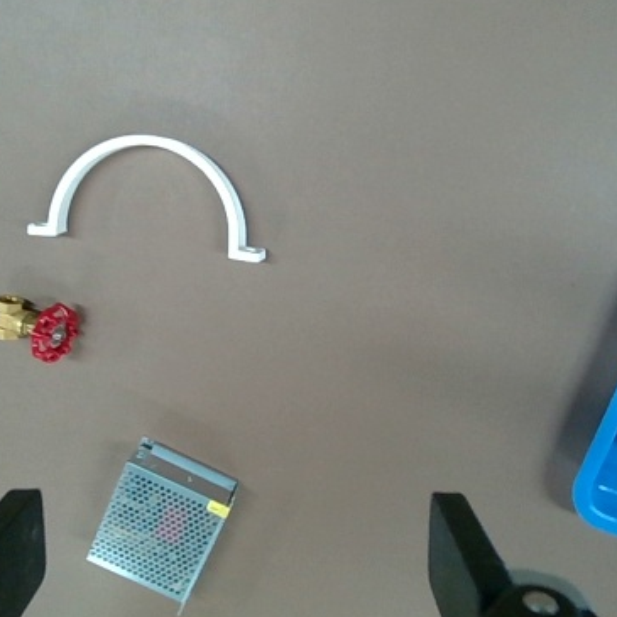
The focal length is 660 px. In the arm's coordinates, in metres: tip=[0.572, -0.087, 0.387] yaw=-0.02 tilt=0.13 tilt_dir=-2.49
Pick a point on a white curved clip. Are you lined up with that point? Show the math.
White curved clip: pixel (56, 223)
Going straight down, the gripper lands at: (313, 276)
Offset right in the image ≈ -0.212 m
Offset up in the image ≈ 0.048 m
Image right, in the arm's axes = (cos(yaw), sin(yaw)) = (cos(-0.02), sin(-0.02)) = (1.000, -0.020)
Image up, in the arm's axes = (-sin(yaw), cos(yaw)) = (0.020, 1.000)
Move = offset right × image right + offset up × image up = -0.212 × (1.000, -0.020) + 0.048 × (0.020, 1.000) = (-0.211, 0.052) m
New position = tip + move = (0.572, -0.087) + (-0.211, 0.052) = (0.361, -0.035) m
Distance to move = √((-0.211)² + 0.052²) = 0.217 m
Lined up (within 0.02 m)? 0.217 ≥ 0.02, so no
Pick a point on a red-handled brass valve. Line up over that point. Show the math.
Red-handled brass valve: pixel (53, 325)
Going straight down, the gripper lands at: (313, 276)
Offset right in the image ≈ -0.216 m
Offset up in the image ≈ -0.036 m
Image right, in the arm's axes = (cos(yaw), sin(yaw)) = (cos(-0.02), sin(-0.02)) = (1.000, -0.020)
Image up, in the arm's axes = (-sin(yaw), cos(yaw)) = (0.020, 1.000)
Move = offset right × image right + offset up × image up = -0.216 × (1.000, -0.020) + (-0.036) × (0.020, 1.000) = (-0.217, -0.032) m
New position = tip + move = (0.572, -0.087) + (-0.217, -0.032) = (0.355, -0.119) m
Distance to move = √((-0.217)² + (-0.032)²) = 0.219 m
Already lined up (within 0.02 m)? 0.219 ≥ 0.02, so no
